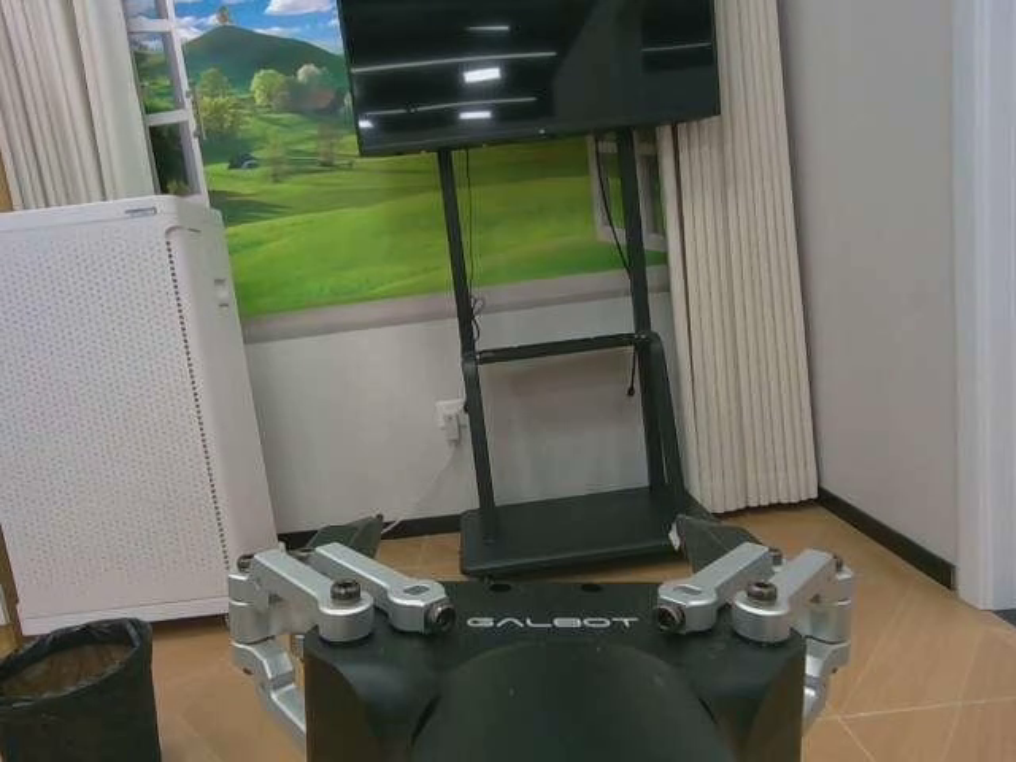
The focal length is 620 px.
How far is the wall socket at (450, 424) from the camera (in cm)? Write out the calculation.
True size ≈ 13.2 cm
Edge pixels: (449, 401), (452, 442)
Size in the image = √((452 - 449)² + (442 - 401)²) = 41 px
Distance = focal length × true size / size in the image = 620 × 13.2 / 41 = 199.6 cm
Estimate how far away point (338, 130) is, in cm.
187.4
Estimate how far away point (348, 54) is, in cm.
159.0
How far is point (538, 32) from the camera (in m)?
1.601
